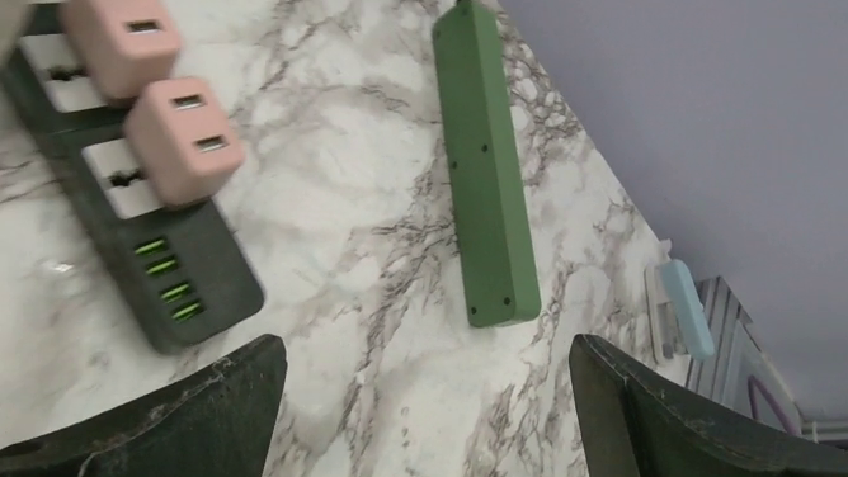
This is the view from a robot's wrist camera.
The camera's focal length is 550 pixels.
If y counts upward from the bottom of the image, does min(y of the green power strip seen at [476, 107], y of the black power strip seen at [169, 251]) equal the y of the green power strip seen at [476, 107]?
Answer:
no
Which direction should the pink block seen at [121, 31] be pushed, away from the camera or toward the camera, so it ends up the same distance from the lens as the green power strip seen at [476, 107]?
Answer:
away from the camera
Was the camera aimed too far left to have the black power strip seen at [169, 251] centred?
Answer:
no
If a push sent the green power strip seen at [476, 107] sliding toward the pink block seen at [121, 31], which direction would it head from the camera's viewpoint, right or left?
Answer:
left
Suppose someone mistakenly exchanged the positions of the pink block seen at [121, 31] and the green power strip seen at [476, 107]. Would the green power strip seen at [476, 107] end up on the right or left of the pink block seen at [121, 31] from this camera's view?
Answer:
left
